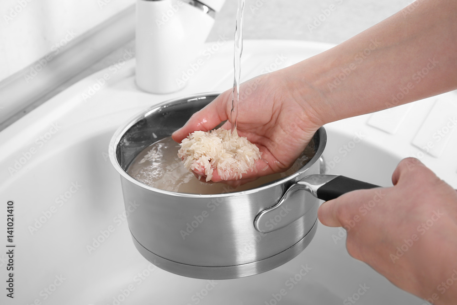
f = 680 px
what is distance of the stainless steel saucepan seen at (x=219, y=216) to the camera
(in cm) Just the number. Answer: 49.6
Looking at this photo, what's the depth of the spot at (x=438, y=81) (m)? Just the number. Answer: 0.516
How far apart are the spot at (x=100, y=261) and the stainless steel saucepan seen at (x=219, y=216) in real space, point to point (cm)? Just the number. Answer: 21.2
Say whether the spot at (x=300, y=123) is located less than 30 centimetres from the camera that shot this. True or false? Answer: false
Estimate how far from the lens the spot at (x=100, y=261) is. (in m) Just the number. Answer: 0.661
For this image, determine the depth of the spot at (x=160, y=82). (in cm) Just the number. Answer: 66.7
